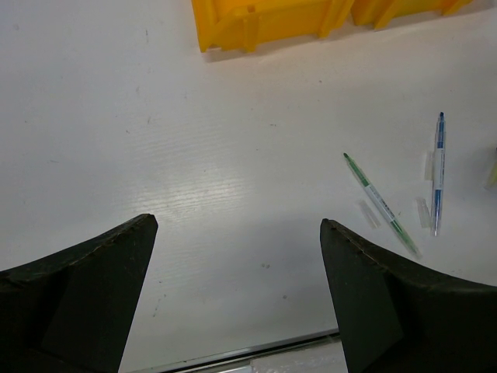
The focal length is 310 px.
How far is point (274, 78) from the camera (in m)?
0.358
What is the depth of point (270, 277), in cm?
33.9
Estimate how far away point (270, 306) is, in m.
0.336
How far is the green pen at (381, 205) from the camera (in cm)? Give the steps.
Actual span ≈ 14.7 cm
Endpoints: (344, 153), (419, 258)
Span in the image = √((419 − 344)² + (258 − 153)²) = 129 px
Depth = focal length × actual span ÷ span in the image = 310 × 14.7 ÷ 129 = 35.3 cm
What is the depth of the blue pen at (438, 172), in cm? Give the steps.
Actual span ≈ 14.4 cm
Endpoints: (435, 235), (441, 113)
Span in the image = √((441 − 435)² + (235 − 113)²) = 122 px
Depth = focal length × actual span ÷ span in the image = 310 × 14.4 ÷ 122 = 36.6 cm
